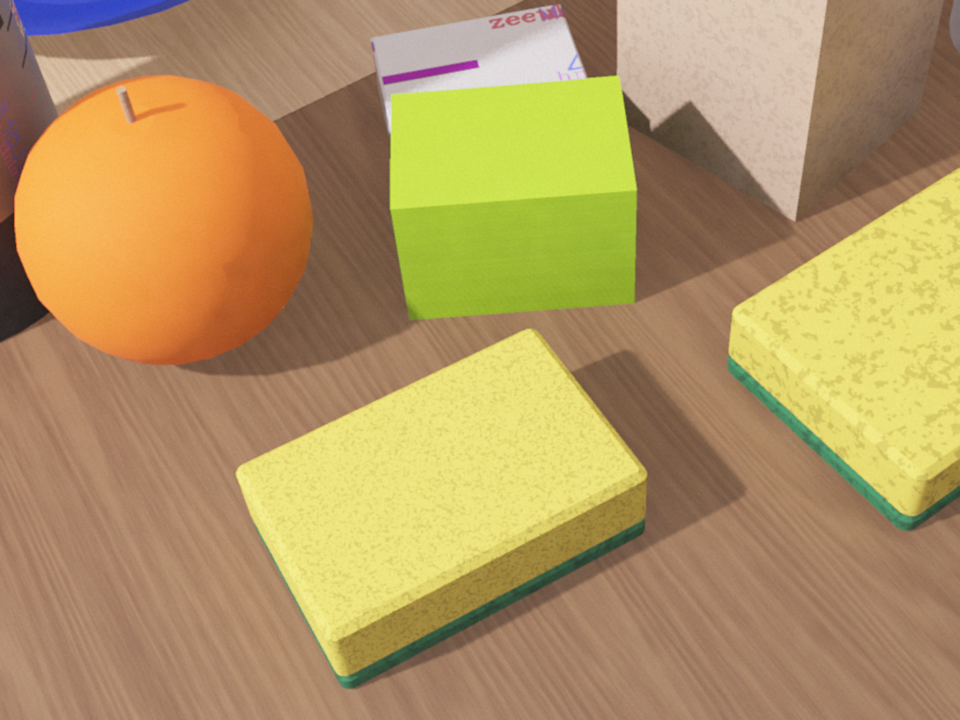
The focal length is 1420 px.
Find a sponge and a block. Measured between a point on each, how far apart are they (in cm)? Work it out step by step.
Sponge: pixel (443, 504), depth ≈ 34.1 cm
Block: pixel (513, 198), depth ≈ 37.8 cm
Gap in the image plane ≈ 8.0 cm
Depth gap = 37.8 - 34.1 = 3.7 cm
Distance = √(gap in the image plane² + depth gap²) = √(8.0² + 3.7²) = 8.8 cm
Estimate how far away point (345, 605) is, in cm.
32.6
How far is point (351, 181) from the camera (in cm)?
45.3
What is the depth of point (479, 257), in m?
0.395
